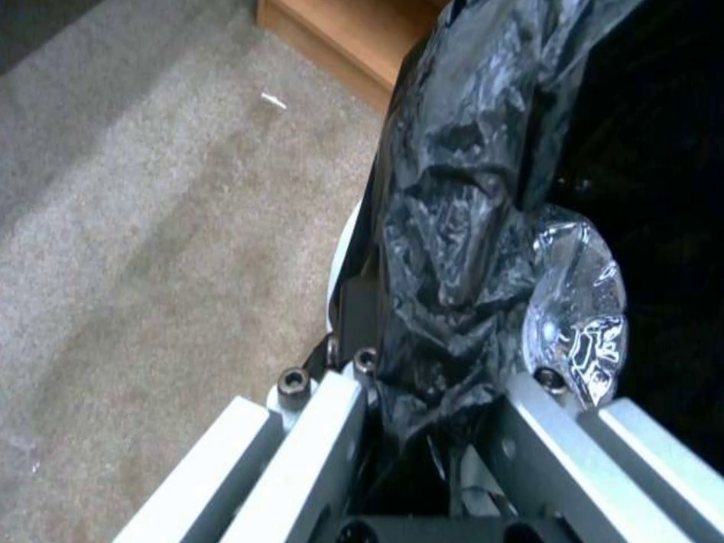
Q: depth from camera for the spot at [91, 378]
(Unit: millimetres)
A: 447mm
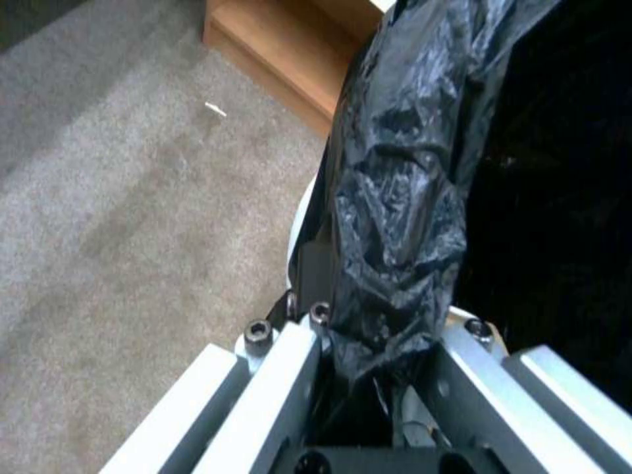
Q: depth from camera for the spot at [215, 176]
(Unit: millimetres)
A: 648mm
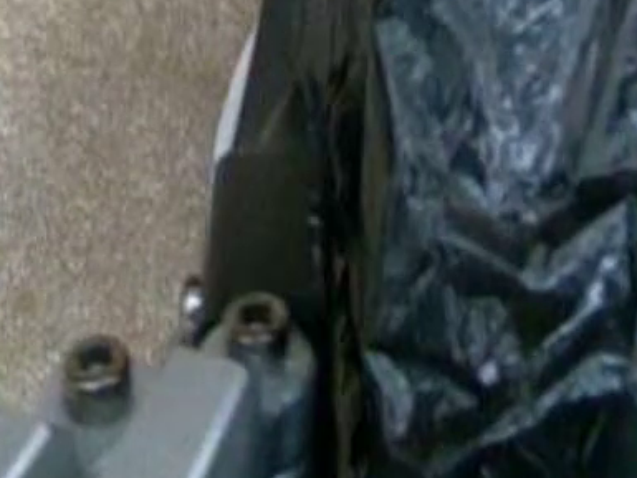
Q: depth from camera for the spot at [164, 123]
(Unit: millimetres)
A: 315mm
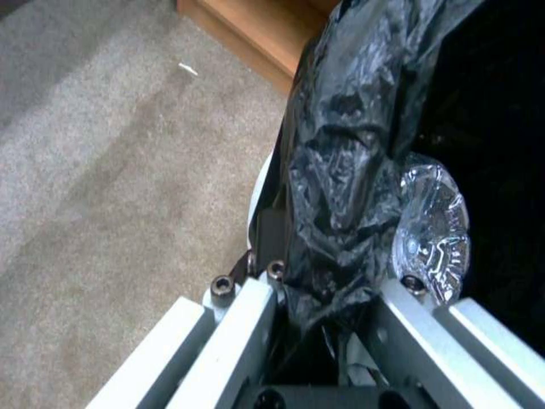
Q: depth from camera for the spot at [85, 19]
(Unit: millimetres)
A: 632mm
